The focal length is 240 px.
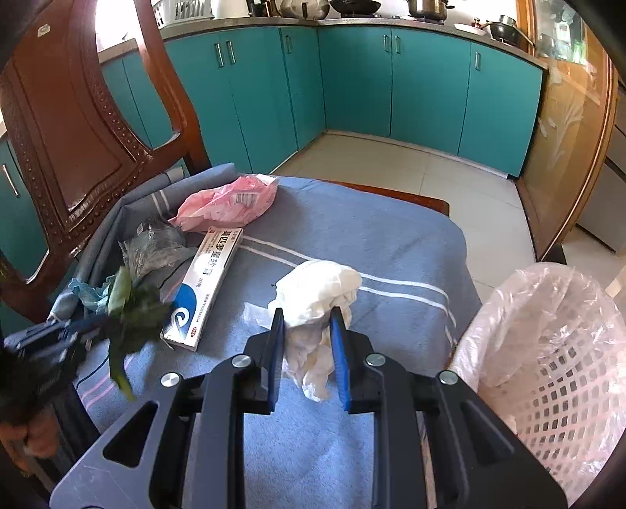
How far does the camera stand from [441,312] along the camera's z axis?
16.4 centimetres

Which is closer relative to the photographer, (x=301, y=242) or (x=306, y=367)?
(x=306, y=367)

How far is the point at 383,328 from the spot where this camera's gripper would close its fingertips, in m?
0.070

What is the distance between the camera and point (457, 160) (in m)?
1.141

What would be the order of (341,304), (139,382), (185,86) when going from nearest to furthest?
(341,304), (139,382), (185,86)

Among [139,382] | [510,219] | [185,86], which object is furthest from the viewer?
[510,219]

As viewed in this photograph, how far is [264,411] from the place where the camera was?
2.57 inches

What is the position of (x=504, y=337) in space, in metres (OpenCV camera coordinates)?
(0.140, 0.060, 0.123)

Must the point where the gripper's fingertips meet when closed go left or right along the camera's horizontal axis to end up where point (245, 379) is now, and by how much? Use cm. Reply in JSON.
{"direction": "left", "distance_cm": 2.3}

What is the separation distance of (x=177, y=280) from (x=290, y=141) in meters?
1.092

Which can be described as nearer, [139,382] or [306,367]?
[306,367]

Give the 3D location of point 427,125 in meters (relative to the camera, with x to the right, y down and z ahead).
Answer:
(0.659, -0.718, 1.088)

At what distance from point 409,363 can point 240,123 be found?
0.942 m

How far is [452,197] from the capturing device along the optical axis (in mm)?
953

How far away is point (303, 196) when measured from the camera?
28.3cm

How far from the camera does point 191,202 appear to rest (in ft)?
0.730

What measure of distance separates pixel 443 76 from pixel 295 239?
1.272 metres

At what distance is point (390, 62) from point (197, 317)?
1.388m

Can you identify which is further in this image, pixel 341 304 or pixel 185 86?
pixel 185 86

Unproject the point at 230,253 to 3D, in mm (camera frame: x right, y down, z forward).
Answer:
(-76, -1, 222)

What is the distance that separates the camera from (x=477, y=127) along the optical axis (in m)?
0.927

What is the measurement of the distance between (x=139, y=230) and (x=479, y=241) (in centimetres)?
101.8

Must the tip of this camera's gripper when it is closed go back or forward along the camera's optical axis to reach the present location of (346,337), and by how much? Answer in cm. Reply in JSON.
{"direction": "back", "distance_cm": 3.7}

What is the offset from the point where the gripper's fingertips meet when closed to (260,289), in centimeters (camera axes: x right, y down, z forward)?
(-4.5, -0.5, 8.4)

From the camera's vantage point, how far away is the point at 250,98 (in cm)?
79.3

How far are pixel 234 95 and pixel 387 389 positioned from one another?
954 mm

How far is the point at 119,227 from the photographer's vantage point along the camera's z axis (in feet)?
0.792
